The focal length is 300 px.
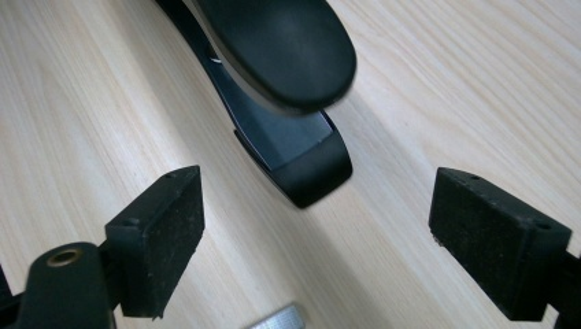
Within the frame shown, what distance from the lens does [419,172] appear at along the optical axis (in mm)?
175

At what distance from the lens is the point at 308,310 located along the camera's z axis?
0.157 m

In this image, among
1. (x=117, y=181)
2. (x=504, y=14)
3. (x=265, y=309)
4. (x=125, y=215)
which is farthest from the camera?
(x=504, y=14)

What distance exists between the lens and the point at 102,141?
0.611 ft

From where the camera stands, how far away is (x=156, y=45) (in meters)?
0.203

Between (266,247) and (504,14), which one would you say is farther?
(504,14)

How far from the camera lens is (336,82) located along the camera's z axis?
79 millimetres

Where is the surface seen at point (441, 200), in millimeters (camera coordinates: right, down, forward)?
(48, 11, 93)

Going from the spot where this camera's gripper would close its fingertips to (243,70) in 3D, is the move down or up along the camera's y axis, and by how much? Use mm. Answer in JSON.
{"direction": "up", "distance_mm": 35}

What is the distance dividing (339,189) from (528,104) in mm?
131

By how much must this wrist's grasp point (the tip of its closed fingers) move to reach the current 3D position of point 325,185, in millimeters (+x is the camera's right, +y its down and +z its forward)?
(12, 3, 58)

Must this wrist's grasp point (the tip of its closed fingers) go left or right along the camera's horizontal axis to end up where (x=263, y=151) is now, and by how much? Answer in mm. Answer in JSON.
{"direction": "left", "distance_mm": 23}

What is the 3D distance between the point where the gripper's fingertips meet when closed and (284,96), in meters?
0.044

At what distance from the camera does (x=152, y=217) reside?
0.215 ft

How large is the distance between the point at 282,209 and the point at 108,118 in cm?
12.7

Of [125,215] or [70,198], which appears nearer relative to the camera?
[125,215]

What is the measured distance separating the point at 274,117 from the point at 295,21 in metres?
0.090

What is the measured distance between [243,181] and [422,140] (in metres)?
0.111

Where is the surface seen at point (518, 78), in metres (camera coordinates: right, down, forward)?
(0.146, -0.055, 0.188)

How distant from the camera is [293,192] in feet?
0.546

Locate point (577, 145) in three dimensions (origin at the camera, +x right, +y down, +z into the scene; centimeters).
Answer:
(17.1, -1.1, 17.5)

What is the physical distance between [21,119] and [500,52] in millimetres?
316

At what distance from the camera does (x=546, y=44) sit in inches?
7.60

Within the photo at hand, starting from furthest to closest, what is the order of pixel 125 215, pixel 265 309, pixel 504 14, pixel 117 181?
pixel 504 14 → pixel 117 181 → pixel 265 309 → pixel 125 215

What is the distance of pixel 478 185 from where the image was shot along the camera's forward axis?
8.1cm

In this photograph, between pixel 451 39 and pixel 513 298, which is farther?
pixel 451 39

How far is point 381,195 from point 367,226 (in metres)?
0.020
